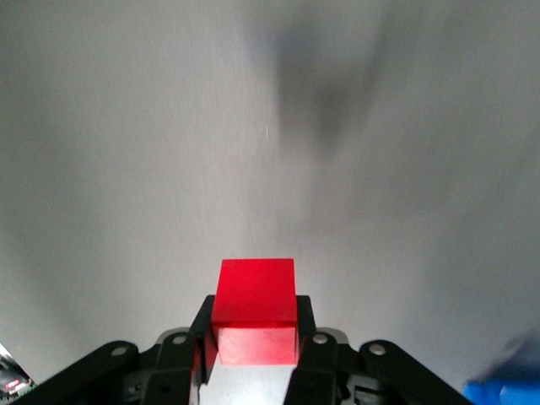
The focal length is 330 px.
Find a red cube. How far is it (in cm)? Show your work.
Location: (254, 314)
Endpoints: (254, 259), (254, 364)
Apparent size = 364 - 259 = 105 px
Physical size ≈ 4.5 cm
Depth = focal length * physical size / apparent size = 330 * 4.5 / 105 = 14.1 cm
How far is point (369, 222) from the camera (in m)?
0.245
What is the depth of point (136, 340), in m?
0.384
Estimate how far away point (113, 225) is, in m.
0.270
